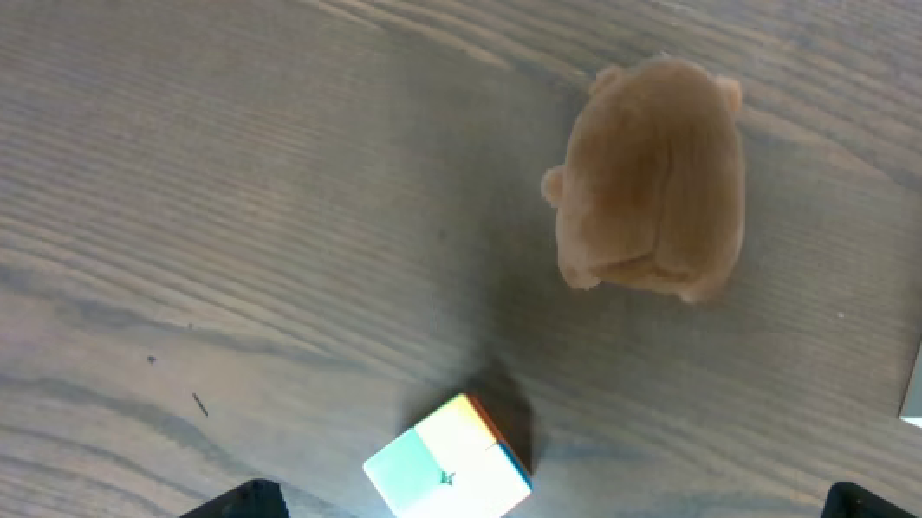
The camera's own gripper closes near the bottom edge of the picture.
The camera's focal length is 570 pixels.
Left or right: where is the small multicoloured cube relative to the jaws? Left
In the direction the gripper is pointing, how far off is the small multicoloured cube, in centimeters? 10.1 centimetres
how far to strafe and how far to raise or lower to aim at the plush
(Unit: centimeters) 3.9 centimetres to the right / 1.7 centimetres up
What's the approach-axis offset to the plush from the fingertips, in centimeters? 15.3 centimetres
